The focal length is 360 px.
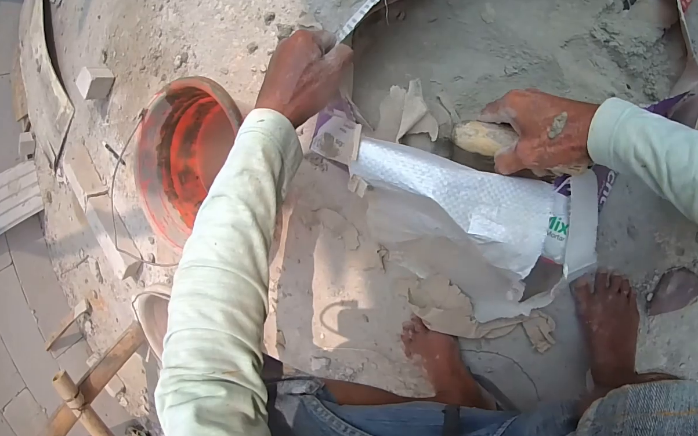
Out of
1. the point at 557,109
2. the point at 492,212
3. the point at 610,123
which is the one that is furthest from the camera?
the point at 492,212

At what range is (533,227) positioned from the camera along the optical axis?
0.934ft

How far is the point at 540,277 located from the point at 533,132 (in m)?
0.225

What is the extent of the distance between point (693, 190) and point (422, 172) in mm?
220

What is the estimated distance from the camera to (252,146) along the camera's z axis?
262mm

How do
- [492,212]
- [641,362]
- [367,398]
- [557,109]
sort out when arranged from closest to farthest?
1. [557,109]
2. [492,212]
3. [367,398]
4. [641,362]

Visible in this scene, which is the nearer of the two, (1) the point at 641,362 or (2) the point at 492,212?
(2) the point at 492,212

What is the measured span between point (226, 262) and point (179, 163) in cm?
38.6

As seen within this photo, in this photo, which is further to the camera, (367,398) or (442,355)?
(442,355)

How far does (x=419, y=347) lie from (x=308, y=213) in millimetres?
278

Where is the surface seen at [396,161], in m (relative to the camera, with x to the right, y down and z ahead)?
(0.040, -0.049, 0.305)

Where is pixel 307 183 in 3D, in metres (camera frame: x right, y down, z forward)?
(-0.064, -0.053, 0.547)

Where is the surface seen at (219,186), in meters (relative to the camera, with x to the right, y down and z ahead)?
(-0.102, -0.025, 0.264)

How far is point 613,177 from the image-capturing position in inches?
13.80

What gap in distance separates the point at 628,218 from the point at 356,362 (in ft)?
1.707

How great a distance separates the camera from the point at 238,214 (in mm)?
257

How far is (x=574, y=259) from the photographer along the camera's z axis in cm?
30.9

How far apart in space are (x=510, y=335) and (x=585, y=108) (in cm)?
39.8

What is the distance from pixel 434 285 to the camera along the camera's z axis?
50.1 centimetres

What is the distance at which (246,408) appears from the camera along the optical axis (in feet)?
0.754

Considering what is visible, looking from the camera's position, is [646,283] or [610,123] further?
[646,283]

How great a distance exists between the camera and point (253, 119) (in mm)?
275

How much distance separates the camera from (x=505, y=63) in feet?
1.240
